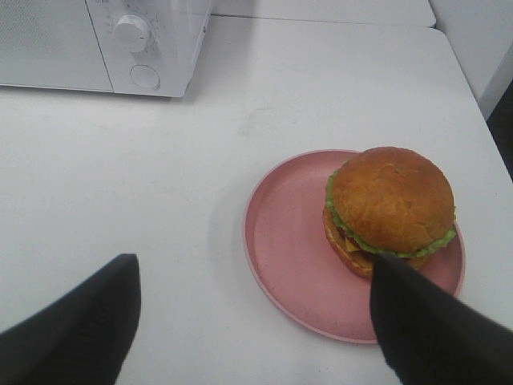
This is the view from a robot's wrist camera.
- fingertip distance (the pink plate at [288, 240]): 28.6 cm
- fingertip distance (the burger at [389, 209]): 23.2 cm
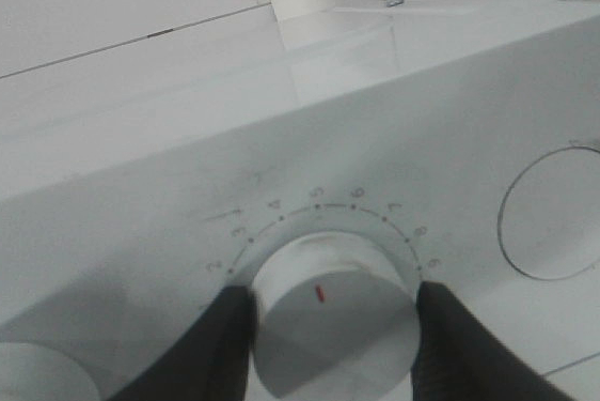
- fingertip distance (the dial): 1.2 cm
